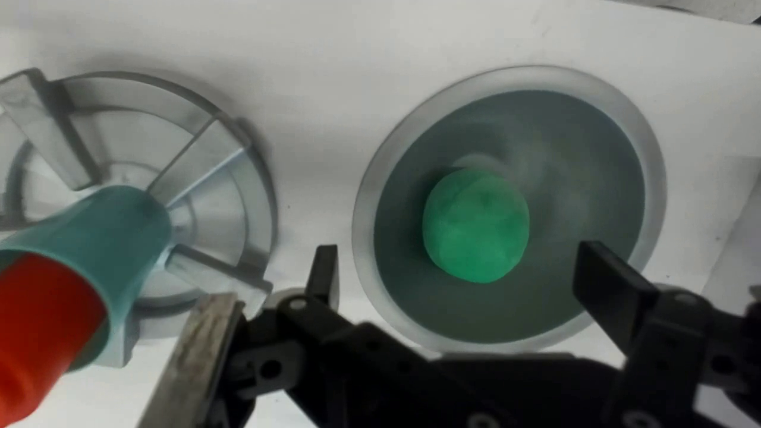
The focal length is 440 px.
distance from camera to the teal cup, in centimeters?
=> 17.1
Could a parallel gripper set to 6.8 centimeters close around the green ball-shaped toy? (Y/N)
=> Y
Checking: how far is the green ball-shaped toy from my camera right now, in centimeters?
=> 21.0
